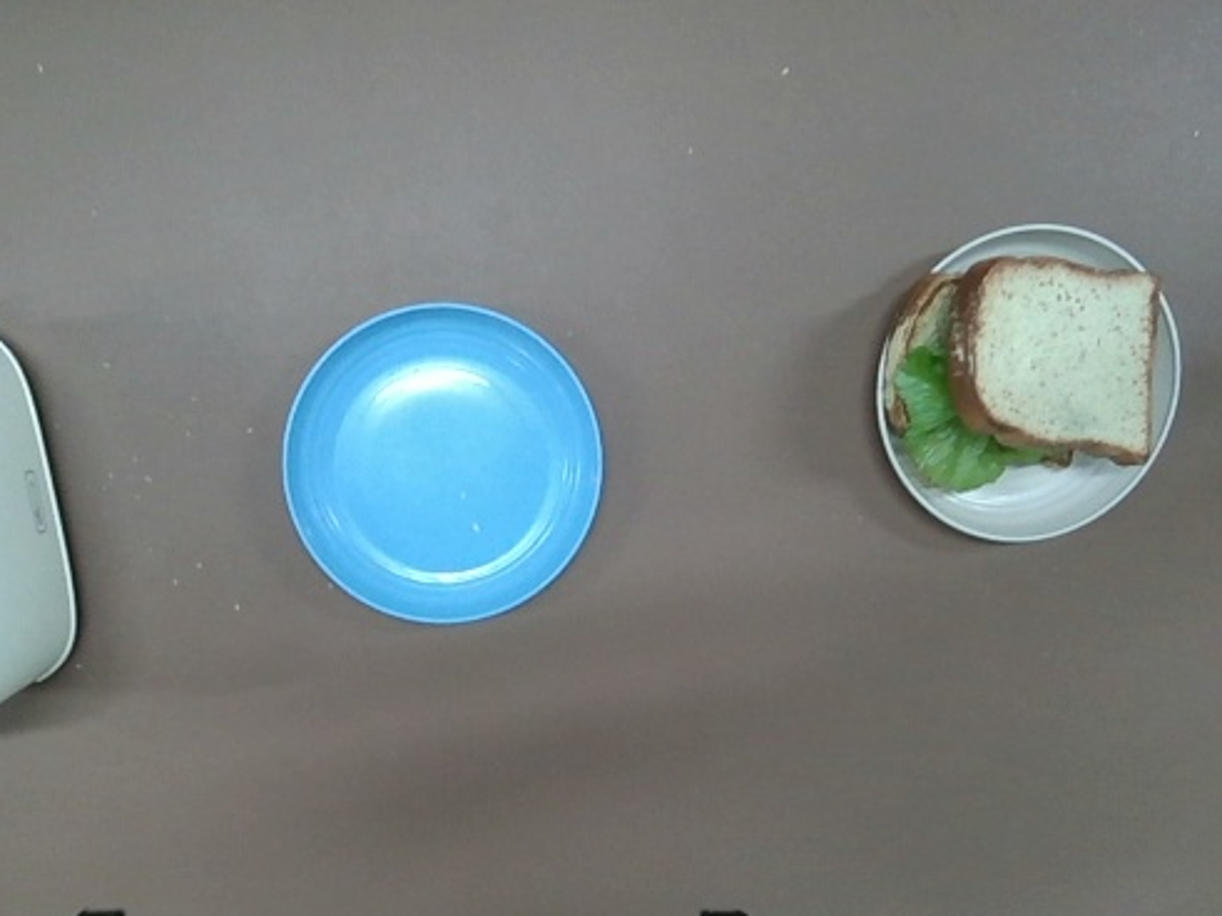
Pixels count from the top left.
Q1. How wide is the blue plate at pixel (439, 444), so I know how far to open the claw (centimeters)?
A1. 19.8 centimeters

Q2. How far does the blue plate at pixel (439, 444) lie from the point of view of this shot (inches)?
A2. 24.2 inches

